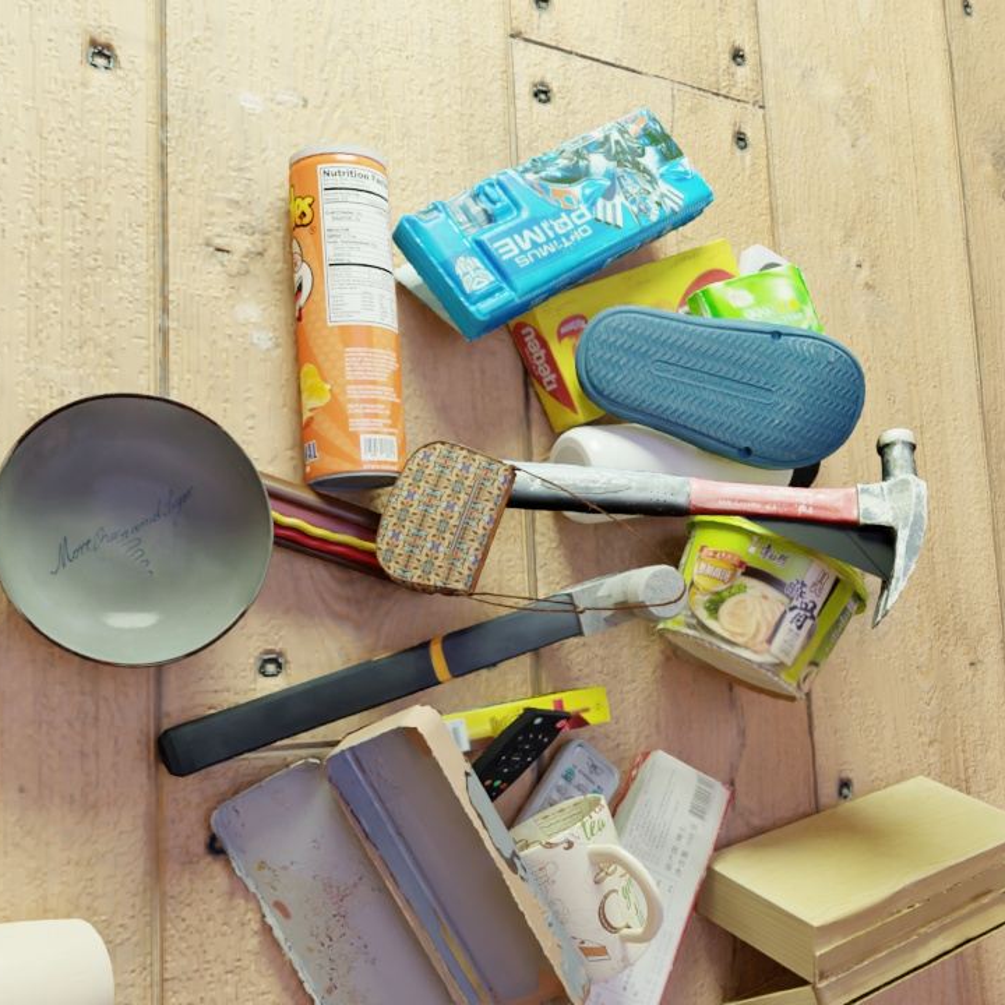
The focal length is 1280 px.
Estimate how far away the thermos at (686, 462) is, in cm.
96.9
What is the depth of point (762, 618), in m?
0.885
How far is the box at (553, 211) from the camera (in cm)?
91.7
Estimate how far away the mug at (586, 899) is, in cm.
79.7
